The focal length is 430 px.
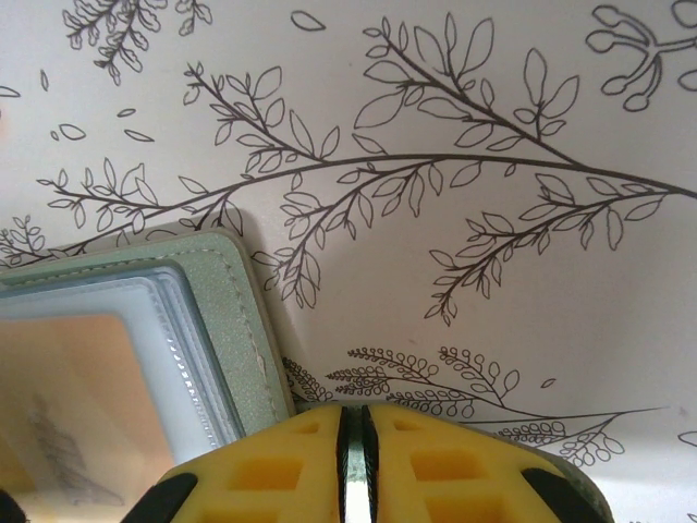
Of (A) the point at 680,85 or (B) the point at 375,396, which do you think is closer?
(A) the point at 680,85

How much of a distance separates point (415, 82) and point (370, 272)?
0.112ft

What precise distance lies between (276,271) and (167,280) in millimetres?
22

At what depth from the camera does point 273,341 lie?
0.088 meters

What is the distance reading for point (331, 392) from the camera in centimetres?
9.2

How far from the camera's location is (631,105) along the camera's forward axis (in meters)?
0.064

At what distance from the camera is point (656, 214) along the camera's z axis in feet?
0.224

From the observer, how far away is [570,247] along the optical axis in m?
0.073

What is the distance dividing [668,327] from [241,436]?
8.8cm

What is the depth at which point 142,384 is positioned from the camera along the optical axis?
9.5 cm

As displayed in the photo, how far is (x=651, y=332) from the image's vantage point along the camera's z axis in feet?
0.247

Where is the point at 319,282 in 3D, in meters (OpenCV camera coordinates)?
(-0.006, 0.004, 0.083)

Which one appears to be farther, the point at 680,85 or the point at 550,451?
the point at 550,451

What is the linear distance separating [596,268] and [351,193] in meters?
0.045

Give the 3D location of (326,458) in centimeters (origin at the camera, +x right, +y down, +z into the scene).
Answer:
(-0.4, 3.1, 6.8)

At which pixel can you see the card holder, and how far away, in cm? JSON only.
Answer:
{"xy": [233, 315], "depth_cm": 8.6}

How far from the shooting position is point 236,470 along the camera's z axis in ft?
0.217
